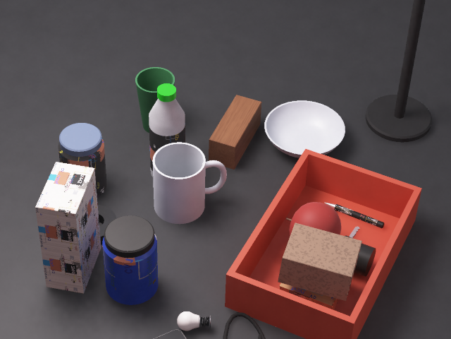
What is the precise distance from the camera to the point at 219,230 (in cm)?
178.7

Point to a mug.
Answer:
[182, 191]

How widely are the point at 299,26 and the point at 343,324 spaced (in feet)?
2.562

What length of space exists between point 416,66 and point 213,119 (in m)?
0.415

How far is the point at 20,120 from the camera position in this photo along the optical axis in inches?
77.30

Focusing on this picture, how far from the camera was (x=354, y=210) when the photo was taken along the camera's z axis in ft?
5.980

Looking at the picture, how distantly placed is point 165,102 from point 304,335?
426mm

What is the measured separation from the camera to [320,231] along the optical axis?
65.34 inches

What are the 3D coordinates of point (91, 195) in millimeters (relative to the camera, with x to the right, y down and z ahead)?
(-198, 39, 1637)

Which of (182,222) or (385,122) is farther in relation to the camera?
(385,122)

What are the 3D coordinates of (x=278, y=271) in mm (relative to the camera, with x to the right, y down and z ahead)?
(83, 158, 1725)

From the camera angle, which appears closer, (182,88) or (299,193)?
(299,193)

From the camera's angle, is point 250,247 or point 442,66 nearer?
point 250,247

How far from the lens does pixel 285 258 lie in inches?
63.34

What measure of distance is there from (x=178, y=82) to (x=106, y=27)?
217mm

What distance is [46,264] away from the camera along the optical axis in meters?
1.657

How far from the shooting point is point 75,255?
1.628 m

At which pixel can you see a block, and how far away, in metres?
(235, 131), 1.876 metres

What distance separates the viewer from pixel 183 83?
2046mm
